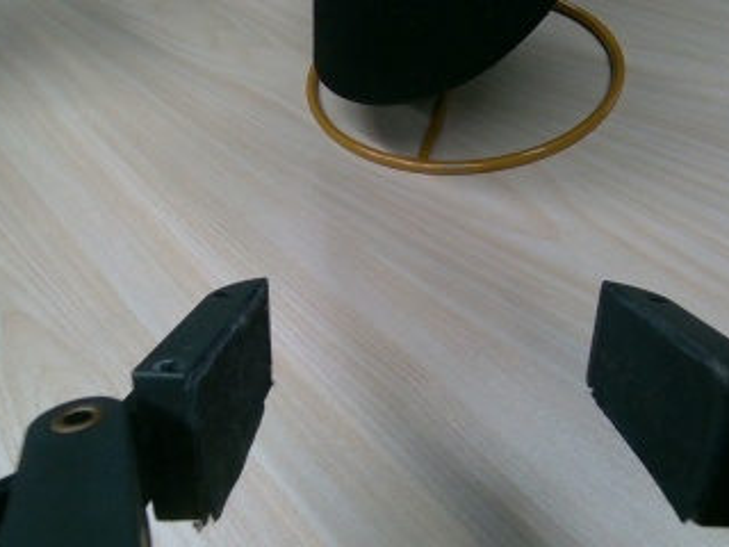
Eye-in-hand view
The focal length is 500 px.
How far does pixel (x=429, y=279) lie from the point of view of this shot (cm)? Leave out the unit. 18.3
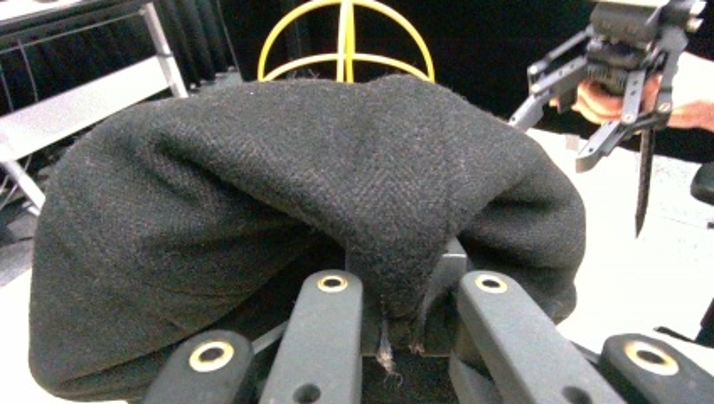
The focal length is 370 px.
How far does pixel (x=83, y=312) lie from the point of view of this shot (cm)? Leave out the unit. 9.2
